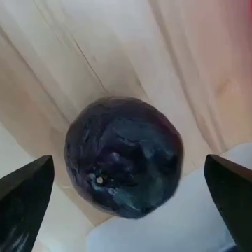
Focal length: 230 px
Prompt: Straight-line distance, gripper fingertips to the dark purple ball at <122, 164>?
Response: The gap from the gripper tips to the dark purple ball at <122, 164> is around 0.6 centimeters.

